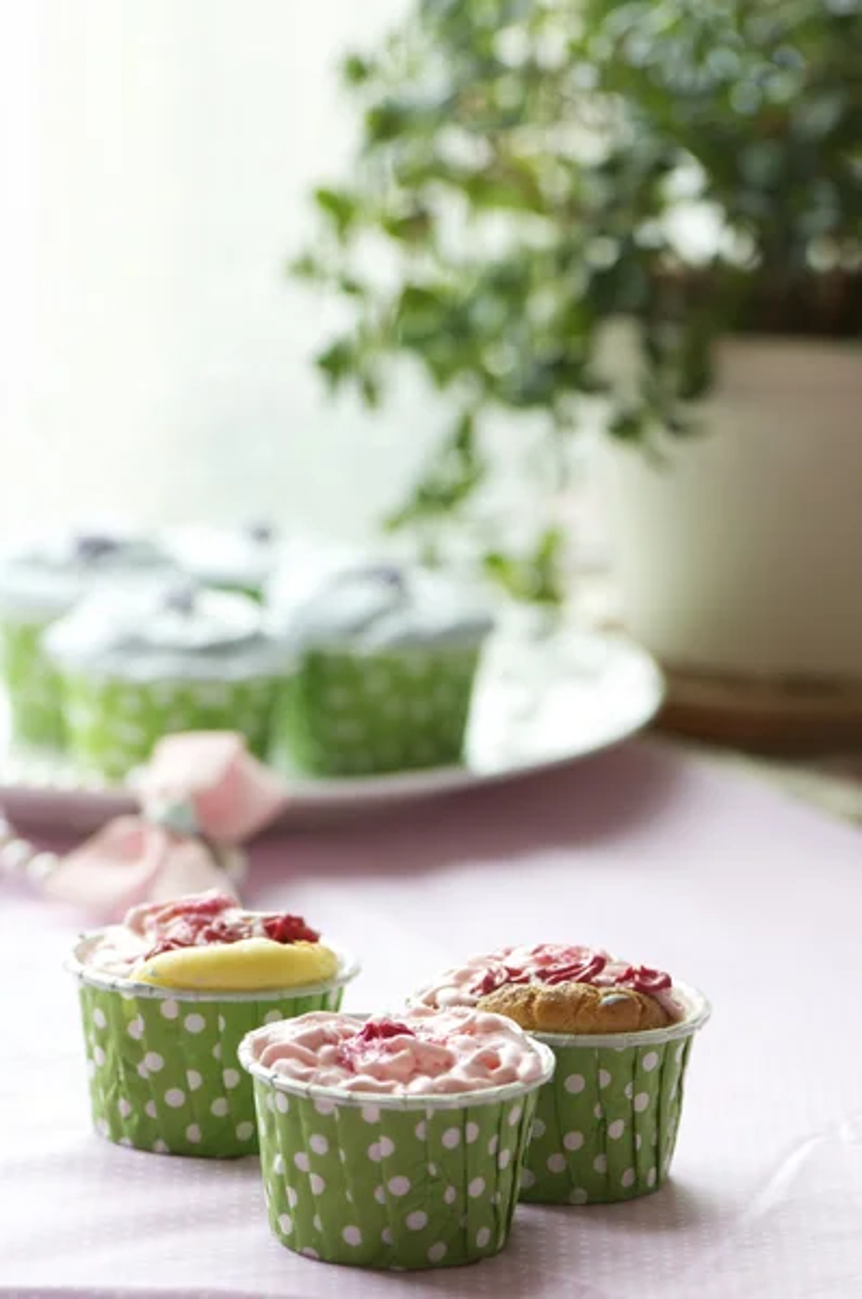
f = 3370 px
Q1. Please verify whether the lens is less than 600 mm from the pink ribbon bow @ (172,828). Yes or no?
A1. No.

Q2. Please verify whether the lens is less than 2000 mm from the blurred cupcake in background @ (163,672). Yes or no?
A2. Yes.

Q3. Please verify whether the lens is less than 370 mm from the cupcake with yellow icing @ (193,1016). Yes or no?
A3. No.

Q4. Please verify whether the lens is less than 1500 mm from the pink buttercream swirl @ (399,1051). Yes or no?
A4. Yes.

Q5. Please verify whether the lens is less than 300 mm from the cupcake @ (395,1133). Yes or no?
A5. No.

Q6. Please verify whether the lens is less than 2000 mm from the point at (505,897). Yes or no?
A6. Yes.

